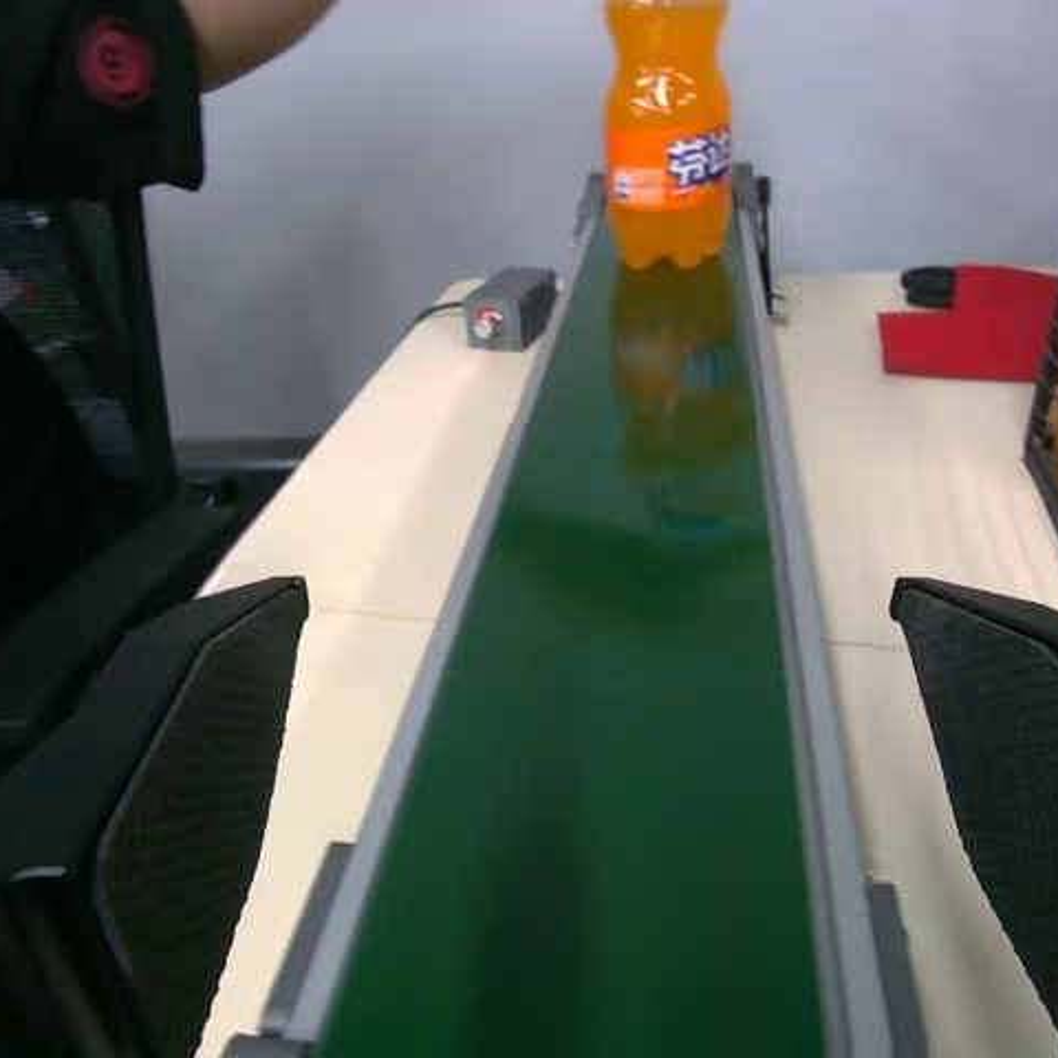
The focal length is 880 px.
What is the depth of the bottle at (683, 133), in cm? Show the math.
True span: about 6.1 cm
Edges: (605, 133), (730, 133)
Span in pixels = 730 - 605 = 125 px
Distance from the camera = focal length * true span / span in pixels = 880 * 6.1 / 125 = 42.9 cm
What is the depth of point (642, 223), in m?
0.440
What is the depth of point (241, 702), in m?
0.081
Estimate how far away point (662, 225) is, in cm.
43.8
